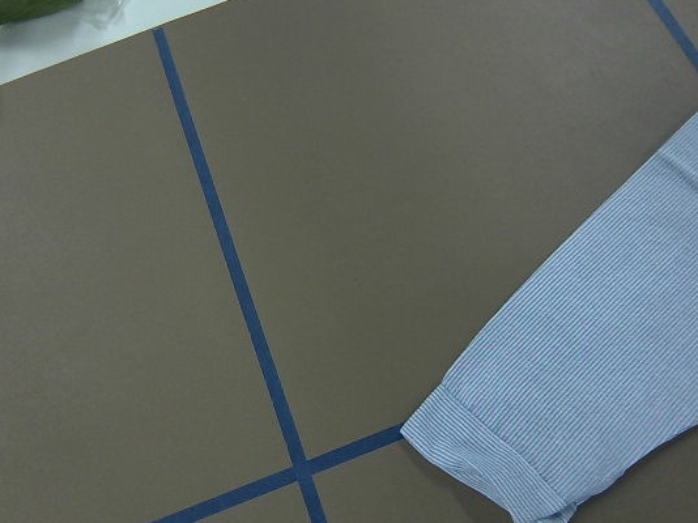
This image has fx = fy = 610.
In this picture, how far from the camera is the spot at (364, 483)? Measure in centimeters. 40.3 centimeters.
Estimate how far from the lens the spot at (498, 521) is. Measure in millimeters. 389 millimeters.
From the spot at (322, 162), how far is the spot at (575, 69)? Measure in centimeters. 21.7 centimeters.
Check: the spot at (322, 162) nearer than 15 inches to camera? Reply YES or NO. NO.
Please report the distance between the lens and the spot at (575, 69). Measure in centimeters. 48.9 centimeters.
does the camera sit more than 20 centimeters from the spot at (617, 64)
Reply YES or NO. YES.
